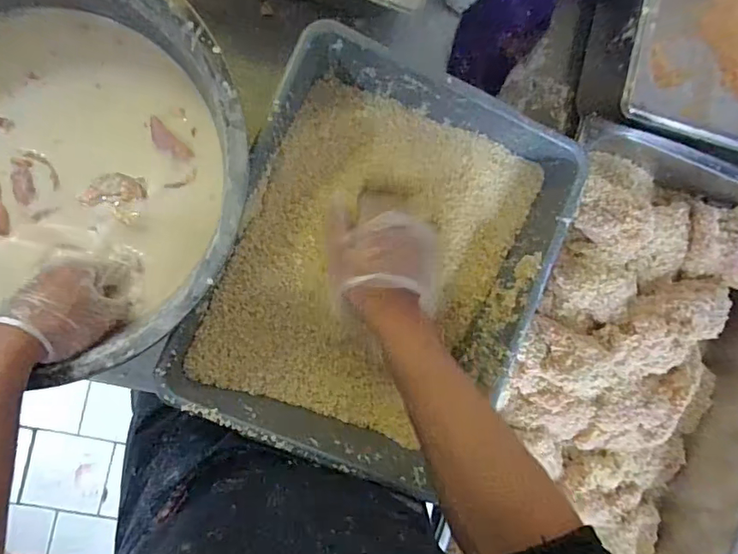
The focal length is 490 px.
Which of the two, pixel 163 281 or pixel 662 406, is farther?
pixel 662 406

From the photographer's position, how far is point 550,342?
0.525 m

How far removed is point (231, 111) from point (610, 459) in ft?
1.816

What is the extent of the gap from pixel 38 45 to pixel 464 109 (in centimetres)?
41.7

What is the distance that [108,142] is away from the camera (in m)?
0.458

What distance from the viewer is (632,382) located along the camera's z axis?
1.811 ft

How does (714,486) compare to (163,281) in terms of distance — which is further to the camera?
(714,486)

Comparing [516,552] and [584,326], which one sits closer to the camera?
[516,552]

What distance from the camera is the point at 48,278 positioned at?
0.390 metres

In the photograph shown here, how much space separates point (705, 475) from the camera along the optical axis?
1.949ft

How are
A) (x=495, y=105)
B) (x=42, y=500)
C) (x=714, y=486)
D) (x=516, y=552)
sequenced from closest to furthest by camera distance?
(x=516, y=552)
(x=495, y=105)
(x=714, y=486)
(x=42, y=500)

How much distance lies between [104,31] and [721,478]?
0.831 m

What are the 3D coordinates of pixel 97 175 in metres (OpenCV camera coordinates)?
(-0.266, -0.100, 0.459)

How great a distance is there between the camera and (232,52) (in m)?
0.546

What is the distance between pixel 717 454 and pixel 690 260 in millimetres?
232

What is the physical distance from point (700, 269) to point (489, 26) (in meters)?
0.362

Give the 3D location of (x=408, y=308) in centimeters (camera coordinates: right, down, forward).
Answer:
(3.4, 2.7, 42.9)

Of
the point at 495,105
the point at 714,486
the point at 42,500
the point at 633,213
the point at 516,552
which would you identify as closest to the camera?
the point at 516,552

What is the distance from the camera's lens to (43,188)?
1.478 ft

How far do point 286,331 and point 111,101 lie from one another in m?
0.287

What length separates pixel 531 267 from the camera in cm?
47.9

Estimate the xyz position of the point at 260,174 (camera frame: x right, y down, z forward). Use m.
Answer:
(-0.101, -0.095, 0.439)

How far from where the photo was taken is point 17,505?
3.871 ft
